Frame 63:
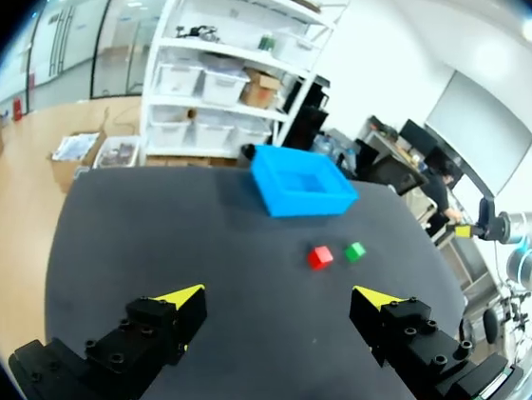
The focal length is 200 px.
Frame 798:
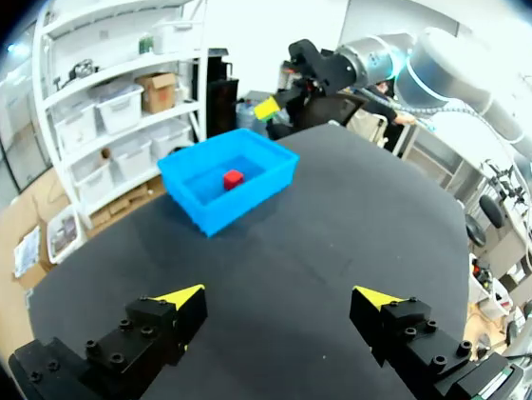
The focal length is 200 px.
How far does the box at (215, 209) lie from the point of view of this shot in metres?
0.285 m

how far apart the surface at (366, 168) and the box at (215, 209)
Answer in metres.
0.474 m

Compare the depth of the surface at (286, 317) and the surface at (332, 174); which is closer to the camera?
the surface at (286, 317)

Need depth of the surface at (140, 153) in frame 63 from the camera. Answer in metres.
1.300 m

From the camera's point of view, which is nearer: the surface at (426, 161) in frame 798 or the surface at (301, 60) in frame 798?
the surface at (301, 60) in frame 798

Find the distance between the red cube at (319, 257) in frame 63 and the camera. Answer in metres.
0.333 m

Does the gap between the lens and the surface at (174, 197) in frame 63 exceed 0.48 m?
nope

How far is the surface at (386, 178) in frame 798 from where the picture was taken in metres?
0.533 m

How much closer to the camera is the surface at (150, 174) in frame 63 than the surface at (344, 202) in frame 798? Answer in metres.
0.062 m

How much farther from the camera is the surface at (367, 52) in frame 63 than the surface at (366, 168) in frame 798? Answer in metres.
1.085 m

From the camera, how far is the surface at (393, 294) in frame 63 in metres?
0.358 m

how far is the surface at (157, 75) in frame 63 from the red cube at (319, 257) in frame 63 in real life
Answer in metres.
1.552 m

